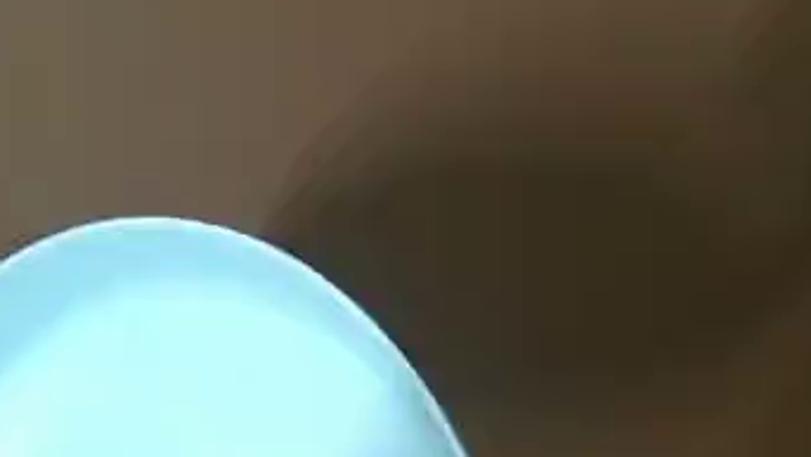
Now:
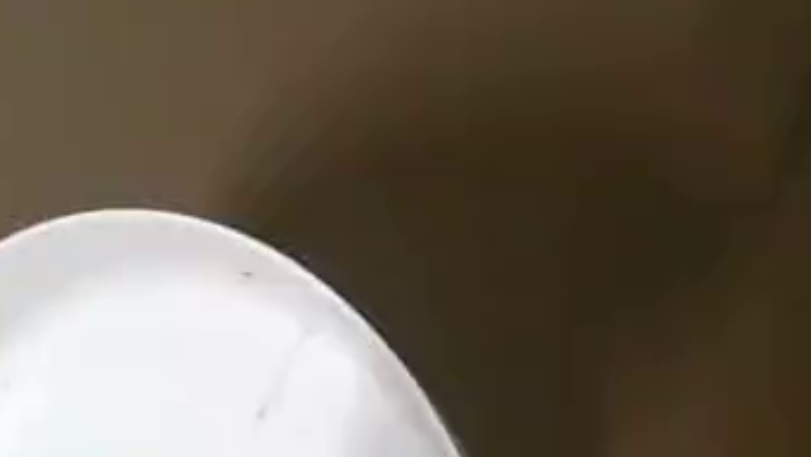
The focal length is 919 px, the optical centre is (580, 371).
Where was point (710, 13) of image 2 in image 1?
out of view
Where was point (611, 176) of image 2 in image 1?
[563, 76]
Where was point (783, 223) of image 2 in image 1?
[745, 173]
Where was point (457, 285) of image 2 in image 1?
[373, 160]
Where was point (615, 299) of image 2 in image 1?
[548, 215]
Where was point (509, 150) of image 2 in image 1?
[453, 21]
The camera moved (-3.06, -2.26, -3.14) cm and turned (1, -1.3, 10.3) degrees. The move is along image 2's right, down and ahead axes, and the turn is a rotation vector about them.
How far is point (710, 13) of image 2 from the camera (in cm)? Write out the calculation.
Match in image 1: out of view, so can't triangulate
Depth by eye ≈ 37.8 cm
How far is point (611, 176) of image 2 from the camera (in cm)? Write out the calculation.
Match in image 1: (563, 76)
Lens distortion: small
Without the rotation = (563, 76) rotated by (-1, 1.3, -10.3) degrees = (533, 100)
Shift in x = 533 - 611 = -78 px
Pixels from centre = 533 - 580 = -47 px
Depth = (focal length · move right - pixels from centre · move ahead) / shift = (919 · (-3.06) - (-47) · (-3.14)) / (-78) = (-2812.14 - 147.58) / (-78) = -2959.72 / (-78) = 37.9 cm
